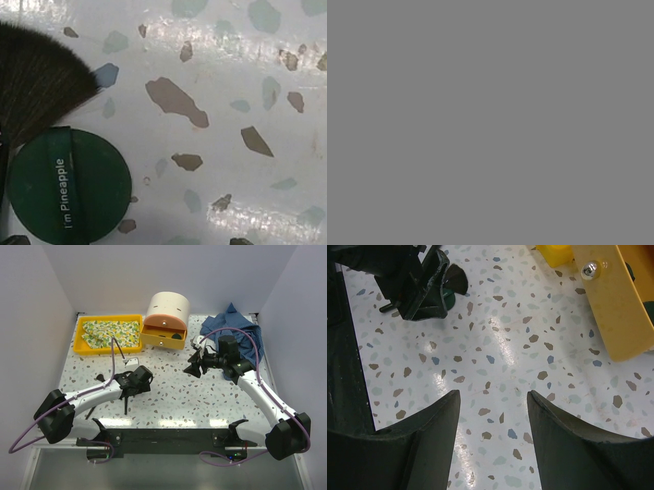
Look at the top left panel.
Quick check: how far is the dark green disc near (69, 187) from the point at (229, 168) in centimeters? Return JSON.
=> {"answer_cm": 7.0}
What is the true 3D distance from the point at (190, 101) to the point at (3, 89) in centimeters? Return JSON.
=> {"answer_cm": 7.6}
Estimate how far from the lens the point at (78, 58) is. Measure in centimeters. Return JSON.
=> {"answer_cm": 18.0}
What depth does the camera see the dark green disc near (69, 187) at in centimeters? Return JSON.
=> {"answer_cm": 17.3}
